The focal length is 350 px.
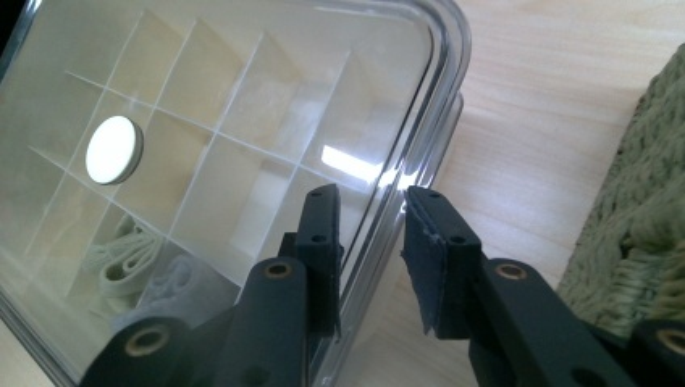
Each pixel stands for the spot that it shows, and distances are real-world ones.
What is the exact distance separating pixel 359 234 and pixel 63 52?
27.7cm

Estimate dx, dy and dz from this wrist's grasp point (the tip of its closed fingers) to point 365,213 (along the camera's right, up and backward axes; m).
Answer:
(-0.001, -0.001, -0.005)

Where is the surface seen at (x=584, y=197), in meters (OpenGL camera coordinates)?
(0.113, -0.002, -0.162)

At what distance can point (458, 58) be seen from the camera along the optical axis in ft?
0.388

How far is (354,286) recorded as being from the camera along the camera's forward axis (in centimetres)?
11.7

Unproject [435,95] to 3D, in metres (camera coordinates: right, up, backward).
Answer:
(0.032, 0.033, -0.118)

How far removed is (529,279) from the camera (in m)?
0.066

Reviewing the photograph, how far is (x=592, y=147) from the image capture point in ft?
0.542

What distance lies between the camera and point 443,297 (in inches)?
2.89

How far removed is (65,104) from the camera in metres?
0.263

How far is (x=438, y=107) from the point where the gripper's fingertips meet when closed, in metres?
0.044

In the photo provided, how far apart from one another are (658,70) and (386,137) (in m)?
0.129

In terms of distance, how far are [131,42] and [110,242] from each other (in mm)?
141

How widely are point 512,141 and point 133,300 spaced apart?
8.20 inches

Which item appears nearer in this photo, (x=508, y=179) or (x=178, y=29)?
(x=508, y=179)

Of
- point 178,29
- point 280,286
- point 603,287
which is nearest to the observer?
point 280,286

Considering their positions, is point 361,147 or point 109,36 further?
point 109,36

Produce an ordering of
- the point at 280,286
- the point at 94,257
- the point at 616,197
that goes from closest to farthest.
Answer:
the point at 280,286, the point at 616,197, the point at 94,257

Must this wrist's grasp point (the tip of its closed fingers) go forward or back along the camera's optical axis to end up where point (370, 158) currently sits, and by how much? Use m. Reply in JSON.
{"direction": "forward", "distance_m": 0.090}

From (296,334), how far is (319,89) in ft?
0.633

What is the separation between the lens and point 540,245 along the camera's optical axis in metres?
0.165

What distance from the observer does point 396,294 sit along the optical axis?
7.26 inches

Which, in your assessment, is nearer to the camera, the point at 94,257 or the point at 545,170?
the point at 545,170

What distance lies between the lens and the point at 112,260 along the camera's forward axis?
18.2 centimetres

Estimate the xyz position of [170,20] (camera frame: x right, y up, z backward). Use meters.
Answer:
(-0.120, 0.121, -0.244)

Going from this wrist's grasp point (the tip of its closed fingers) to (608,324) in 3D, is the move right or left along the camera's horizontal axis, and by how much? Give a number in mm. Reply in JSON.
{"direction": "right", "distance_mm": 65}

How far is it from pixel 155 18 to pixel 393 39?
19.6 centimetres
